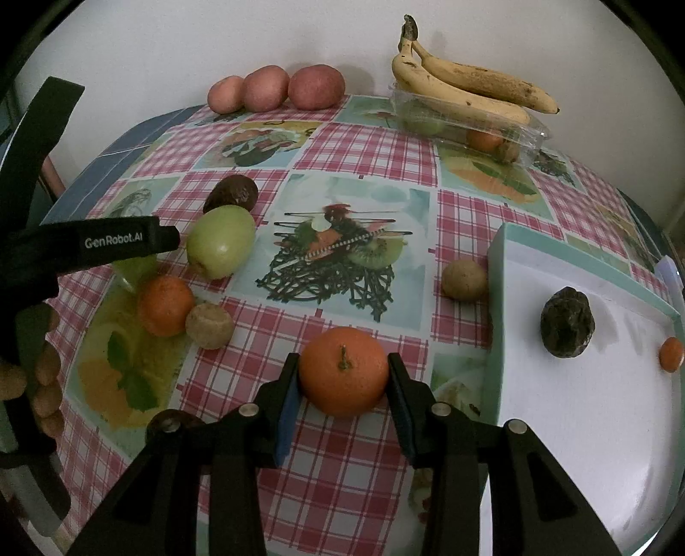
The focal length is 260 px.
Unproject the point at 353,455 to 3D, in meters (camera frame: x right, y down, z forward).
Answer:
(0.006, 0.076, 0.106)

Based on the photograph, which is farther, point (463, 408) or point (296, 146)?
point (296, 146)

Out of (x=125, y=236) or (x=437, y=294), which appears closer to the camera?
(x=125, y=236)

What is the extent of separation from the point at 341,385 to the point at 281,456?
3.6 cm

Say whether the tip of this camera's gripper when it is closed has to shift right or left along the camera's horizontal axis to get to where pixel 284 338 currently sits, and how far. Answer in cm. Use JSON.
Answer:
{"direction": "left", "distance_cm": 3.1}

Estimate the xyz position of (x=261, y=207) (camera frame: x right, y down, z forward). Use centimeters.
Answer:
(-6.2, -6.7, 18.9)

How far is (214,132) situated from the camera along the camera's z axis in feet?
0.898

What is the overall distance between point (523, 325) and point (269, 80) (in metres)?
0.410

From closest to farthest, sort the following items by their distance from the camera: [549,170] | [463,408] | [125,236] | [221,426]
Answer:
[221,426] < [125,236] < [463,408] < [549,170]

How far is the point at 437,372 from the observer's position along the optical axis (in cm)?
12.5

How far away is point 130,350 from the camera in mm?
131

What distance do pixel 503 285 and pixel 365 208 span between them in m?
0.111

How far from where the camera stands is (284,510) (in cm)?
9.1

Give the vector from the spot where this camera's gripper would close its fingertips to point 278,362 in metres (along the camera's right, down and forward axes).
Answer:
(-0.034, -0.001, 0.001)

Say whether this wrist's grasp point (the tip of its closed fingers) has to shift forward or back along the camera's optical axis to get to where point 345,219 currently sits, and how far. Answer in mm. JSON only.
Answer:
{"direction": "forward", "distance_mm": 50}

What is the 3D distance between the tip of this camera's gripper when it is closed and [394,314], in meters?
0.040

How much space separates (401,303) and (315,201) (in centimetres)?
10.1

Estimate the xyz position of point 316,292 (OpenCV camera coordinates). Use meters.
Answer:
(-0.014, -0.001, 0.151)

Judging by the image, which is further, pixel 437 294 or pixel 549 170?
pixel 549 170

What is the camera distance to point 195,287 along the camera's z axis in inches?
6.11

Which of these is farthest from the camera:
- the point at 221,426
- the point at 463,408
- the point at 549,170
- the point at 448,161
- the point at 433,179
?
the point at 549,170

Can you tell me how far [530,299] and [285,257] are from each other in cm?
16.4

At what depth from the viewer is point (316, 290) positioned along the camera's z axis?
152mm

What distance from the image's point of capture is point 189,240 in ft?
0.444

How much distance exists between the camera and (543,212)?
181 millimetres

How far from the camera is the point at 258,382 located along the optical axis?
0.408 ft

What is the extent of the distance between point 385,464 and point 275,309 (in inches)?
3.98
